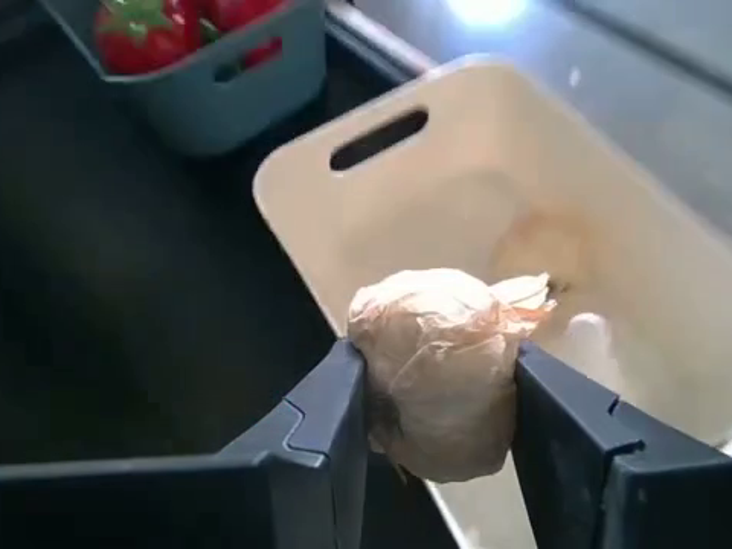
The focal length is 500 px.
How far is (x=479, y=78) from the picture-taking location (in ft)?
0.78

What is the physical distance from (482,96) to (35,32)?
1.230 ft

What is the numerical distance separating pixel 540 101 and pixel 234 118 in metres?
0.18

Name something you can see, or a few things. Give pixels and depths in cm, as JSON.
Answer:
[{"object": "white basket", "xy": [667, 275], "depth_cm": 19.9}, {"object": "white garlic bulb", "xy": [436, 343], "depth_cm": 8.7}]

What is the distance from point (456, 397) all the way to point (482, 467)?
0.01 metres

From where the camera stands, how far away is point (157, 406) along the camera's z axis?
0.26 metres

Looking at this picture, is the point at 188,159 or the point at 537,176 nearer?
the point at 537,176

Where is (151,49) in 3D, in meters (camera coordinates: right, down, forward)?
(-0.127, -0.134, 0.305)

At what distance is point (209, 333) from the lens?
275mm

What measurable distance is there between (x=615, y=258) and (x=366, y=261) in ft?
0.42

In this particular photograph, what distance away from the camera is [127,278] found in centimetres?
29.8

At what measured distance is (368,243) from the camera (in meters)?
0.28

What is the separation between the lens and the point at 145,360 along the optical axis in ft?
0.89

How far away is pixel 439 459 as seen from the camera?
0.297 ft

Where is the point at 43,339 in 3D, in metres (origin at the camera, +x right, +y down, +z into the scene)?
(-0.176, 0.036, 0.285)

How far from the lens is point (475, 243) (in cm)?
27.6

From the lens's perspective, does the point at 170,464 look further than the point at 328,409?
No
